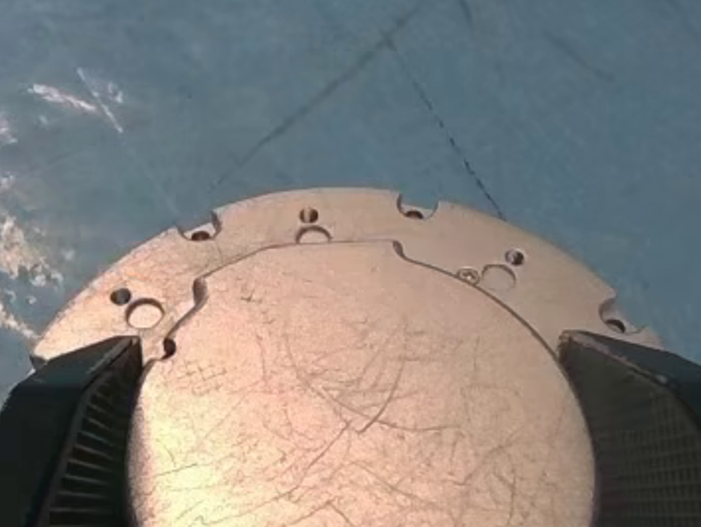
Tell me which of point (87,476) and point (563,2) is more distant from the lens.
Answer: point (563,2)
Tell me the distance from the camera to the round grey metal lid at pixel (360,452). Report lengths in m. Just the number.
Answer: 0.090
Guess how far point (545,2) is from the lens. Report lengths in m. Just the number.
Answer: 0.220
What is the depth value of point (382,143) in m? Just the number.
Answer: 0.185
